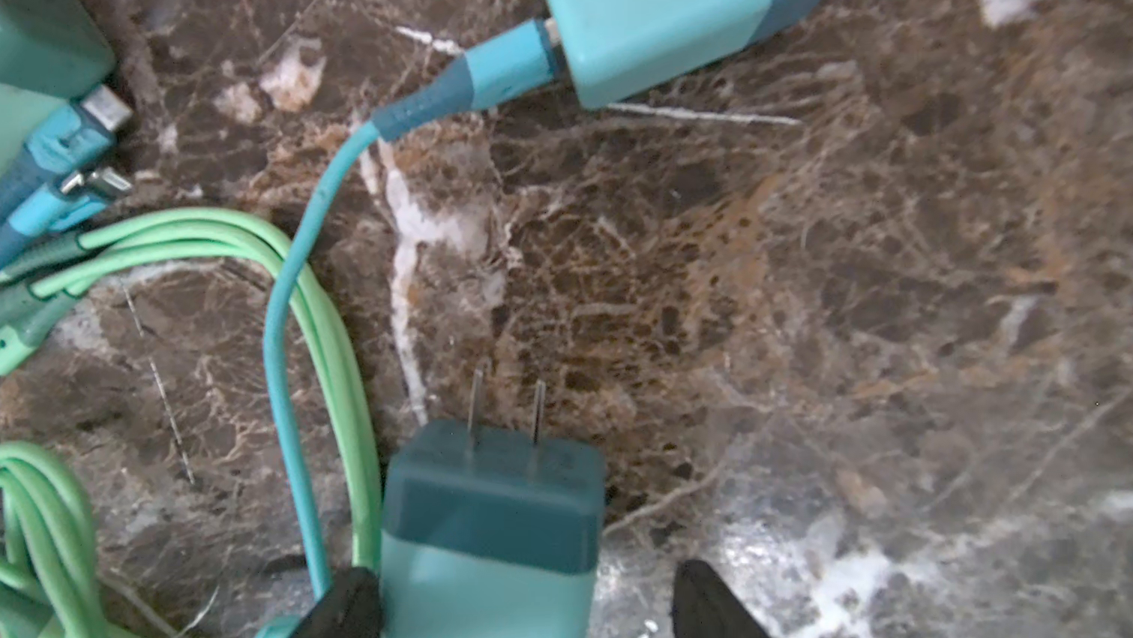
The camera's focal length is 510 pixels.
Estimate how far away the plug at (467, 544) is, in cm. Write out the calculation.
True size: about 4.0 cm
Opposite edges: (383, 534), (597, 561)
Apparent size = sqrt((597 - 383)^2 + (561 - 534)^2) = 216 px
Depth = focal length * true size / apparent size = 510 * 4.0 / 216 = 9.4 cm
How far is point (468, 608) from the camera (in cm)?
9.4
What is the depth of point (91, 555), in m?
0.110
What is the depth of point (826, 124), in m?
0.100
